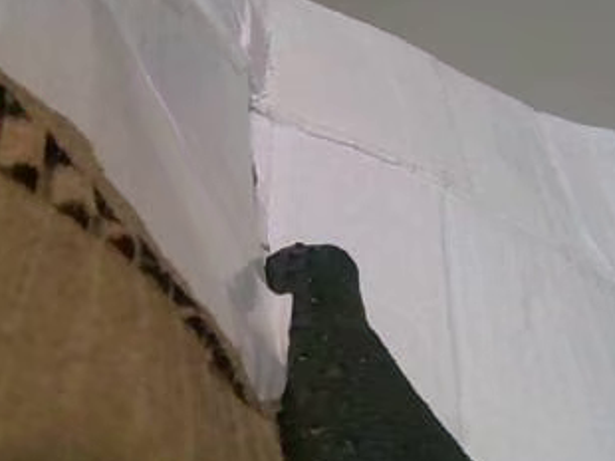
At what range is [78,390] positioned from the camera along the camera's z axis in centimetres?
6.1

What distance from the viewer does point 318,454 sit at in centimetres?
6.5

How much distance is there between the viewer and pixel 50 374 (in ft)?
0.196

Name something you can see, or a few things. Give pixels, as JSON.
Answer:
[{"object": "card sheet", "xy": [48, 215]}]

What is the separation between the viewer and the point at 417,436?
6.8 cm

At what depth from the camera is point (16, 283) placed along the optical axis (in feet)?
0.198

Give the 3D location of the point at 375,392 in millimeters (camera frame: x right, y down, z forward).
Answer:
(6, 14, 71)

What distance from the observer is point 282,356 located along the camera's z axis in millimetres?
73

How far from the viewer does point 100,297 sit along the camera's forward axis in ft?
0.216

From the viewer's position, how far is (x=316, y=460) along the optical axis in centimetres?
6.4
